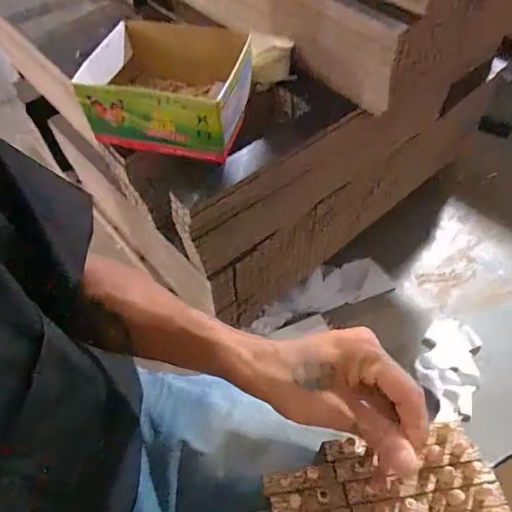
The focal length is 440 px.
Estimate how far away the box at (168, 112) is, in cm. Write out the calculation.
Edges: (72, 87), (251, 87)
Physical size ≈ 31.0 cm
Size in pixels = 251 - 72 = 179 px
Depth = focal length × physical size / size in pixels = 440 × 31.0 / 179 = 76.2 cm
